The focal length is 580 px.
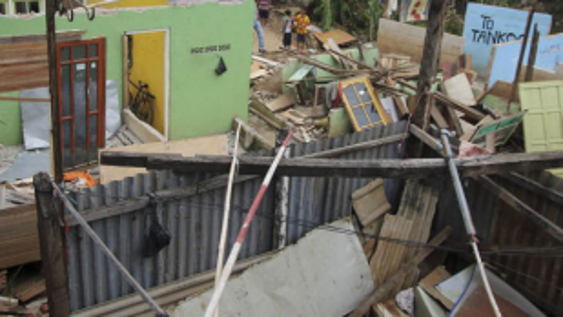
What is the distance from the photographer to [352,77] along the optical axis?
13566mm

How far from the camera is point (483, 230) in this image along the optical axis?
6800 mm

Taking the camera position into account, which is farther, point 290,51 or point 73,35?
point 290,51

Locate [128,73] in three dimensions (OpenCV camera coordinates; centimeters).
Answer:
(-282, -156, 1041)

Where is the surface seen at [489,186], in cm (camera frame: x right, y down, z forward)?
(220, 29, 635)

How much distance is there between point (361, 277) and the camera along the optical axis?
680 centimetres

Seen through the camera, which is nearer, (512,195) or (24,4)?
(512,195)

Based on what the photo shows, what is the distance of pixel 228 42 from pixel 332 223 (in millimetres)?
5510

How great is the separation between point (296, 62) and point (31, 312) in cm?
994

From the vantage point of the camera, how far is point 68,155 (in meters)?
9.76

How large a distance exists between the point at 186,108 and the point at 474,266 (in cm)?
633

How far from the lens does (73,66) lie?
9525mm

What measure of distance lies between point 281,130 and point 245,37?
2.21 metres

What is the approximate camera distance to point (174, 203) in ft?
17.3

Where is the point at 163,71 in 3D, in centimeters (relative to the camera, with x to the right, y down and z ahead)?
(-221, -161, 1057)

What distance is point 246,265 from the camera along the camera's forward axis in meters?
6.11

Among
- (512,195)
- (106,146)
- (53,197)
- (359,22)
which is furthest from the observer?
(359,22)

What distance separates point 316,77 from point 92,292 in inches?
399

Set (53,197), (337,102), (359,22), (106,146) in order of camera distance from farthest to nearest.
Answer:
(359,22) > (337,102) > (106,146) > (53,197)

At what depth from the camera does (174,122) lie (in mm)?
11052

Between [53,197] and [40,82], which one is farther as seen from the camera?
[40,82]

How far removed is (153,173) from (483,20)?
13.5m

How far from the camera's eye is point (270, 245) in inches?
250
